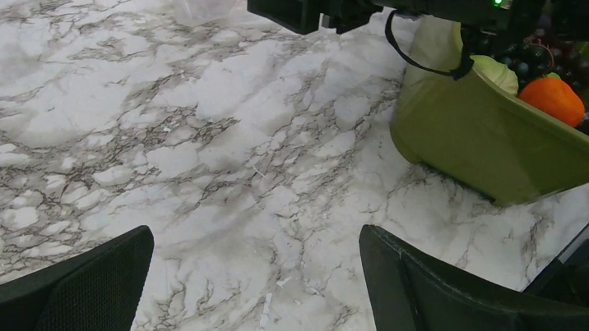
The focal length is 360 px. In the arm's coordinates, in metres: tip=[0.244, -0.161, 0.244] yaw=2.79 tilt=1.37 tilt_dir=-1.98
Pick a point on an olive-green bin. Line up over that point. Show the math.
Olive-green bin: pixel (466, 130)
Going straight down, the gripper lands at: (203, 315)
Error right in the picture ≈ 0.274 m
Error up in the picture ≈ 0.195 m
Picture right, in the arm's axes = (cos(yaw), sin(yaw)) = (cos(2.79), sin(2.79)) = (-0.939, 0.344)
Picture up, in the arm's axes = (-sin(yaw), cos(yaw)) = (-0.344, -0.939)
Move = error right × picture right + error up × picture up = 0.274 × (-0.939, 0.344) + 0.195 × (-0.344, -0.939) = (-0.324, -0.089) m
New position = tip + move = (0.244, -0.161) + (-0.324, -0.089) = (-0.080, -0.250) m
Distance to move = √((-0.324)² + (-0.089)²) = 0.336 m
Lined up before the move (within 0.02 m)? 0.336 ≥ 0.02, so no
